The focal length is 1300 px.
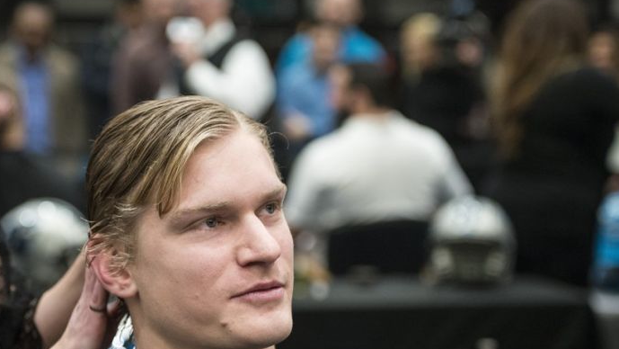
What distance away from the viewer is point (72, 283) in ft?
5.95

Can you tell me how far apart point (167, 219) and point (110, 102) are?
5590mm

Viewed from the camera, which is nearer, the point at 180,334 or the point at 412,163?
the point at 180,334

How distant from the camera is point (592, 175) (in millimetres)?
4630

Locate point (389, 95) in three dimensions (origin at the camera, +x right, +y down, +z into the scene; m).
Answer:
(0.29, -0.28, 4.70)

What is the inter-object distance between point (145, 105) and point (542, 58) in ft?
10.6

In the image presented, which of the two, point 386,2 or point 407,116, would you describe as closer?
point 407,116

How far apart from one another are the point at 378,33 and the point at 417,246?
4.76 metres

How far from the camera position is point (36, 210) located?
3739 millimetres

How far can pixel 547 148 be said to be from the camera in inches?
182

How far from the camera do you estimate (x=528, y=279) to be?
4648 mm

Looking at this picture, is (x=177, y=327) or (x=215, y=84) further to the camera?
(x=215, y=84)

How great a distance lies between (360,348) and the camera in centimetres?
401

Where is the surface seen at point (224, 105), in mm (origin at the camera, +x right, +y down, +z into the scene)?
(-108, -87, 1644)

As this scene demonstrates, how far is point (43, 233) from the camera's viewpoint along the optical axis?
3.65 metres

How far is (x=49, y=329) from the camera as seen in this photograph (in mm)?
1848

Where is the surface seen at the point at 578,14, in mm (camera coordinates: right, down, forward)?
(933, -554, 4609)

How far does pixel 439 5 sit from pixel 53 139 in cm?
343

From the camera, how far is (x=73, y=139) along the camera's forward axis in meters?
7.20

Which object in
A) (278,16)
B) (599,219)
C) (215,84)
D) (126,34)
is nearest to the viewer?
(599,219)

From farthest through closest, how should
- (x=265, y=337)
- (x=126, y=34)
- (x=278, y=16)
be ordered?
(x=278, y=16), (x=126, y=34), (x=265, y=337)

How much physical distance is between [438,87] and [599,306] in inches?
77.6

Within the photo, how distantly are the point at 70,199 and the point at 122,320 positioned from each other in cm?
302
